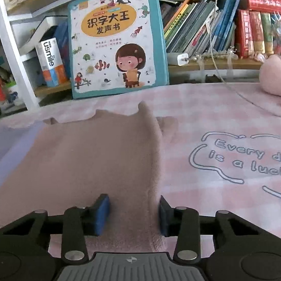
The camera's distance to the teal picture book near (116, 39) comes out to 414 millimetres.
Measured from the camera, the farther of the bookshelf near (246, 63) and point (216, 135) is the bookshelf near (246, 63).
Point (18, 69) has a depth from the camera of 461 millimetres.
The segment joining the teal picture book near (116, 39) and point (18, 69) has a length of 310 millimetres.
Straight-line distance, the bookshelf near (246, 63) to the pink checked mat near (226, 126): 264 millimetres.
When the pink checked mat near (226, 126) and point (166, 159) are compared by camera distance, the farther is the pink checked mat near (226, 126).
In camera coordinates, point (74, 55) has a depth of 451 millimetres.
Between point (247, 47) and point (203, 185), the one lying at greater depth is point (247, 47).
